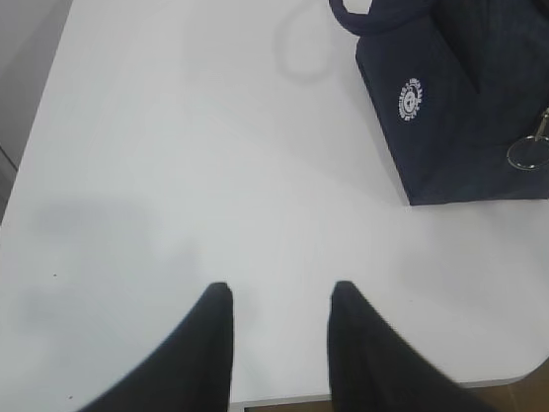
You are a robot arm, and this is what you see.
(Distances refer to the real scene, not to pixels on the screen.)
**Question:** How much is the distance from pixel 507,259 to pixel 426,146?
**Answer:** 0.108 meters

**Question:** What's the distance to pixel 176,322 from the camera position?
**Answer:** 0.368 meters

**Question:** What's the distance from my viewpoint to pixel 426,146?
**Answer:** 0.377 meters

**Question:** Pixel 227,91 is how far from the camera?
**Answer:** 0.516 meters

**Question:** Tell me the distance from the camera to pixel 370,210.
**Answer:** 0.418 meters

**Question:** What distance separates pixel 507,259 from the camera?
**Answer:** 0.385 meters

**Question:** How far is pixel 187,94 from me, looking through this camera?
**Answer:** 0.516 meters

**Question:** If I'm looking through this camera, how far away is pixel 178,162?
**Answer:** 0.461 meters

